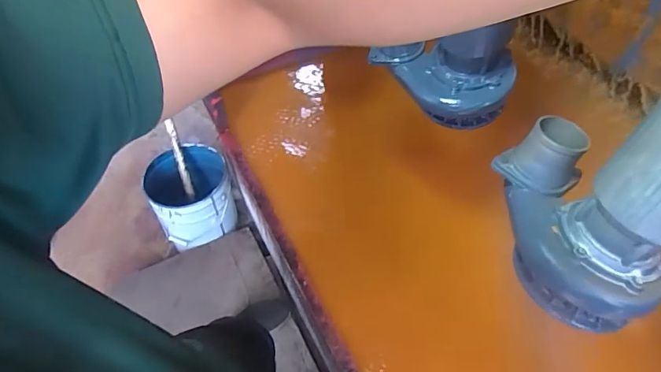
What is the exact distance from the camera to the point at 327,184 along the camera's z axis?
135.4cm

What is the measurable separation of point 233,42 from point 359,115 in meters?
1.185

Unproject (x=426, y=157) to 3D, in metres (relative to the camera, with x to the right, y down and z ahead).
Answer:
(0.283, -0.084, 1.300)

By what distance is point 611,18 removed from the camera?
4.095 feet

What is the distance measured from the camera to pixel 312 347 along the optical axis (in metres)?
1.433

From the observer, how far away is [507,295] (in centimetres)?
117.6

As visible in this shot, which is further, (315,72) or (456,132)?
(315,72)

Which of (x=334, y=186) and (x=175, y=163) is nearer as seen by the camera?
(x=334, y=186)

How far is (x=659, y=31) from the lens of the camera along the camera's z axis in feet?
3.811

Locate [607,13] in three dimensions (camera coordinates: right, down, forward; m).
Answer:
(0.783, -0.489, 1.252)

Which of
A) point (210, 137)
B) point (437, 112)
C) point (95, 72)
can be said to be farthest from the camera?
point (210, 137)

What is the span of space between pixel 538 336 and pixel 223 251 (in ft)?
3.471

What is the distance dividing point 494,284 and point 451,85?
2.167 ft

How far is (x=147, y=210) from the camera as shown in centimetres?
184.7

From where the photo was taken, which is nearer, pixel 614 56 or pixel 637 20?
pixel 637 20

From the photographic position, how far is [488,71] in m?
0.730

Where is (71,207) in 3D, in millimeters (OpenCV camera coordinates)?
(-151, 13, 257)

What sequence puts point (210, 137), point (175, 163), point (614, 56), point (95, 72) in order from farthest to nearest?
point (210, 137)
point (175, 163)
point (614, 56)
point (95, 72)

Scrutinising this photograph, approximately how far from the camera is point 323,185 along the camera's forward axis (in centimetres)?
135.3

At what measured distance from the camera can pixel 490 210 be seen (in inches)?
47.54

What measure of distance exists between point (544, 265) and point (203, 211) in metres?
1.162

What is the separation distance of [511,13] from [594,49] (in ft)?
4.604

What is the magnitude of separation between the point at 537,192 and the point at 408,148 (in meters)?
0.739
